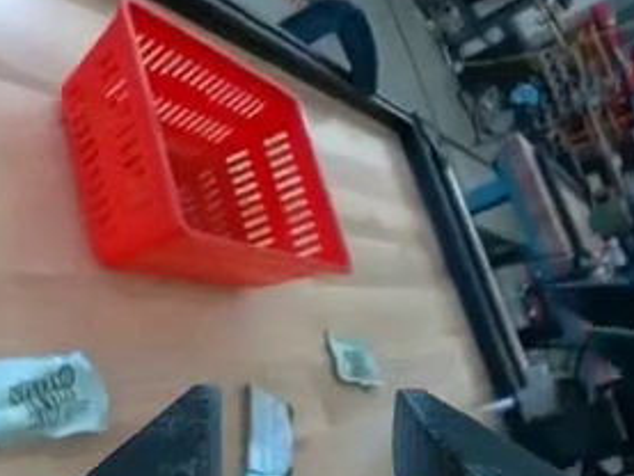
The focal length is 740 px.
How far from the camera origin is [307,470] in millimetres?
390

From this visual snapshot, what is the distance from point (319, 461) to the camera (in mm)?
404

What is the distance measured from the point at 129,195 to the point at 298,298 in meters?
0.19

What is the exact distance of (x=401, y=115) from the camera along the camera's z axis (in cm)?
80.2

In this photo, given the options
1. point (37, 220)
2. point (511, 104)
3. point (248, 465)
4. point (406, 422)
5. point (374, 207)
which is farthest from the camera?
point (511, 104)

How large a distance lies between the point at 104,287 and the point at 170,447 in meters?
0.24

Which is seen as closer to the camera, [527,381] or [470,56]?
[527,381]

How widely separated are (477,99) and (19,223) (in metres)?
3.95

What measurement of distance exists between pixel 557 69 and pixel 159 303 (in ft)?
12.63

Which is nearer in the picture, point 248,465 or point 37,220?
point 37,220

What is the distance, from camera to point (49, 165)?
312 mm

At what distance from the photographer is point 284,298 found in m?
0.45

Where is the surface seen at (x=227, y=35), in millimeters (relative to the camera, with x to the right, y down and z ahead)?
(-64, -141, 530)

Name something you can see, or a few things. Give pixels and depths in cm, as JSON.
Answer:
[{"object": "basket", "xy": [193, 165], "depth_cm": 41.8}]

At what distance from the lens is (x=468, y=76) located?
13.315ft

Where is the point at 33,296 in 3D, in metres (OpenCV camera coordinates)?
(-0.108, 0.022, 0.273)

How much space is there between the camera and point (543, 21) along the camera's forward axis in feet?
12.78

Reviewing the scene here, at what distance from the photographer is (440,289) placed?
2.426 ft
